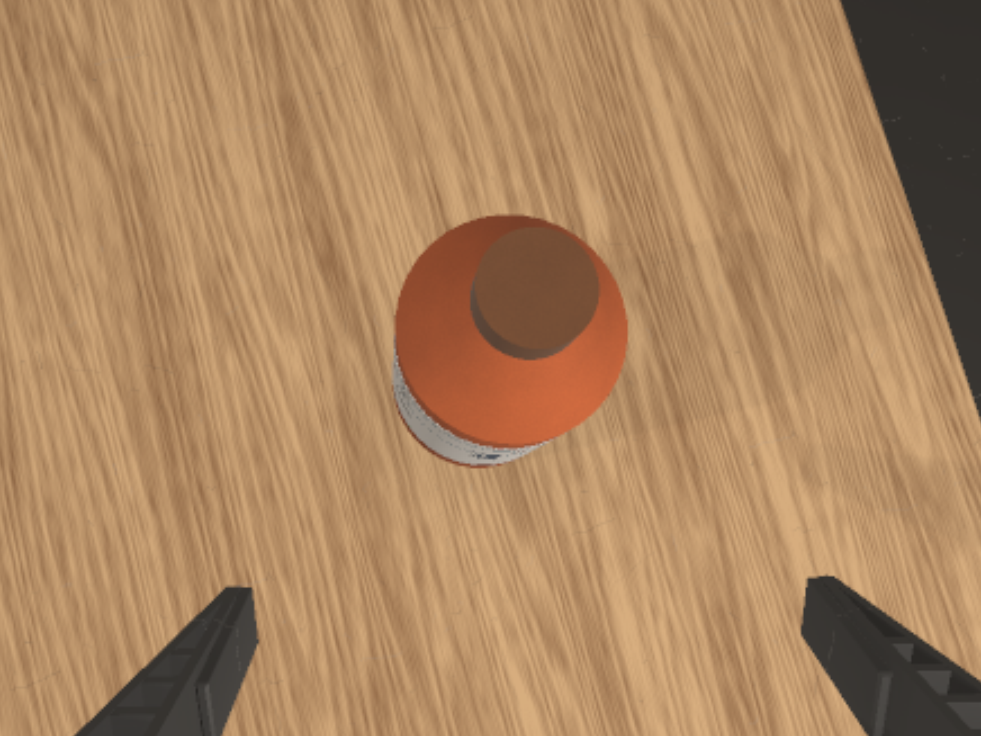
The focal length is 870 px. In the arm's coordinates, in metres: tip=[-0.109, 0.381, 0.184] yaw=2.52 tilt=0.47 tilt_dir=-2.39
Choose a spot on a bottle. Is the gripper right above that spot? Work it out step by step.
Bottle: at (507, 338)
Spot straight below the gripper: (457, 569)
Offset right in the image ≈ 0.002 m
Offset up in the image ≈ 0.059 m
Image right, in the arm's axes = (cos(yaw), sin(yaw)) = (cos(2.52), sin(2.52)) = (-0.813, 0.582)
Image up, in the arm's axes = (-sin(yaw), cos(yaw)) = (-0.582, -0.813)
Move = offset right × image right + offset up × image up = 0.002 × (-0.813, 0.582) + 0.059 × (-0.582, -0.813) = (-0.036, -0.047) m
Goal = tip + move = (-0.109, 0.381) + (-0.036, -0.047) = (-0.145, 0.334) m
Distance to move = √((-0.036)² + (-0.047)²) = 0.059 m
Lined up (within 0.02 m)? 0.059 ≥ 0.02, so no
